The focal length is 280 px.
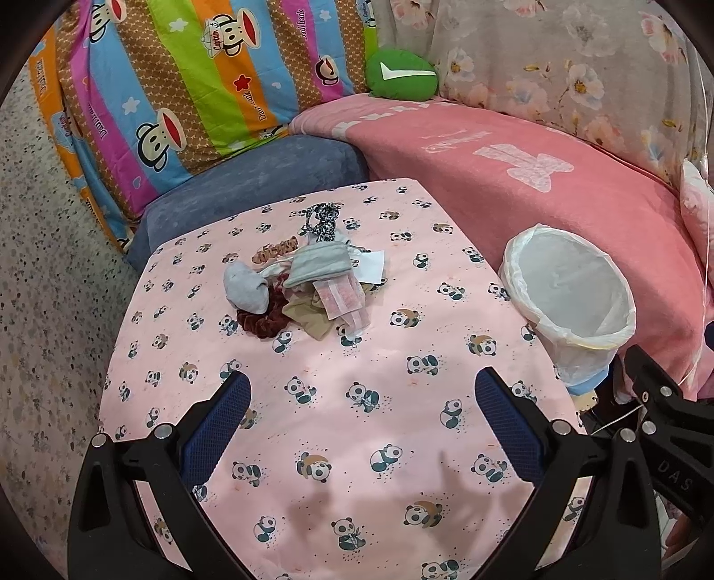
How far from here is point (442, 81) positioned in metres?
0.972

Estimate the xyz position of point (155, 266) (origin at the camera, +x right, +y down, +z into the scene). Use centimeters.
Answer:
(-46.9, -5.9, 48.9)

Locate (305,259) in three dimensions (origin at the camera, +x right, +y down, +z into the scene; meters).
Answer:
(-0.071, -0.040, 0.330)

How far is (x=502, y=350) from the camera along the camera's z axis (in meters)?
0.285

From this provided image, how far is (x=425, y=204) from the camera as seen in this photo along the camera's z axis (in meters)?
0.499

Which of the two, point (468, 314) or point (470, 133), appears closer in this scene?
point (468, 314)

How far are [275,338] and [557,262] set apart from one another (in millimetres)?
503

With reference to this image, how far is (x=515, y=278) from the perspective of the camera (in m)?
0.326

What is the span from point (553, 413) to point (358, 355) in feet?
0.765

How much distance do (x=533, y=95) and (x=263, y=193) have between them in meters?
1.059

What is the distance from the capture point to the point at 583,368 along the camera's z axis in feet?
0.900

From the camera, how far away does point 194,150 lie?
74.6 centimetres

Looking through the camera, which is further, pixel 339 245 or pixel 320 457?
pixel 339 245

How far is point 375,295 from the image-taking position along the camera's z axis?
36.2cm

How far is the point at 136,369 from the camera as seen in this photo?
312 millimetres

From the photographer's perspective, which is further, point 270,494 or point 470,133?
point 470,133

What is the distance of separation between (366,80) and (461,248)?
1.150 m

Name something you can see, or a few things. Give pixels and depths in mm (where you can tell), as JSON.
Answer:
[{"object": "white liner", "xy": [567, 299], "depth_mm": 444}, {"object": "grey sock", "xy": [247, 288], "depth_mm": 304}, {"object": "striped cartoon quilt", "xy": [179, 89]}, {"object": "green cushion", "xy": [401, 74], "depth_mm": 966}, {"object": "pink blanket", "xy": [513, 178], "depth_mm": 470}, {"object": "dark red scrunchie", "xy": [259, 320], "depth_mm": 324}]
